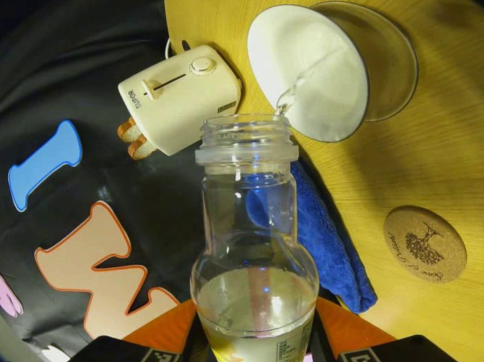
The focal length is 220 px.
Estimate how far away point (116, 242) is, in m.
0.420
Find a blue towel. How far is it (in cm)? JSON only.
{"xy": [358, 293], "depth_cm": 31.5}
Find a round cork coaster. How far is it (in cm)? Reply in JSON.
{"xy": [423, 240], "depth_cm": 16.3}
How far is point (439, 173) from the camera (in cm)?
11.6
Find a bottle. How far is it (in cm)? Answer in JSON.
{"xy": [255, 279], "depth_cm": 8.7}
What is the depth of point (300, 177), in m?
0.261
